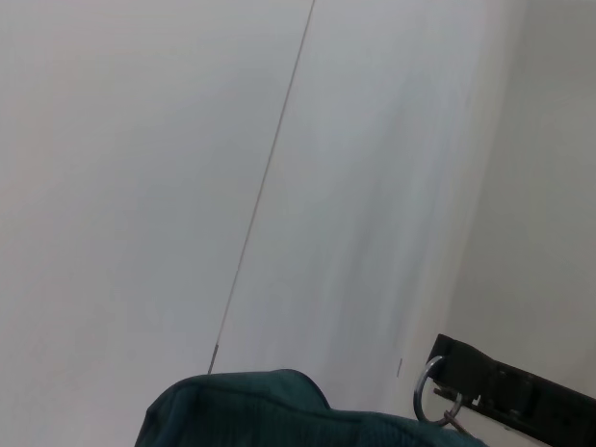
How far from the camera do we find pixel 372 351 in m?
1.087

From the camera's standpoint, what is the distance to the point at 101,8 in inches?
17.11

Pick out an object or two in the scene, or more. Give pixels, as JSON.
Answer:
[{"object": "ring", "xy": [429, 392]}]

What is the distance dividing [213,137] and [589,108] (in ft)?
4.170

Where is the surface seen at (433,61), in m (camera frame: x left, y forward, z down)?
(-0.240, 1.046, -0.287)

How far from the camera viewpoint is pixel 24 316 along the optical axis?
1.414 feet

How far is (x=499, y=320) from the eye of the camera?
1492 millimetres

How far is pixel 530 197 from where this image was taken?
152.2 cm

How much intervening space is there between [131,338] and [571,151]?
1323 mm

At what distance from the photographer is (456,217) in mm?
1395

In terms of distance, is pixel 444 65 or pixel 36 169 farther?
pixel 444 65

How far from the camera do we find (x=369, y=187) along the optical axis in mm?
917

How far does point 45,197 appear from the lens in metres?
0.425

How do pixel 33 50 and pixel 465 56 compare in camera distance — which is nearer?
pixel 33 50

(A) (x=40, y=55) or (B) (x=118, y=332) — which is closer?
(A) (x=40, y=55)

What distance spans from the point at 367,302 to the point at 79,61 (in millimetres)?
699

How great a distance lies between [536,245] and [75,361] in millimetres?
1283

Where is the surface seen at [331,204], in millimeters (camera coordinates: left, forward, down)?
(-47, 818, -26)
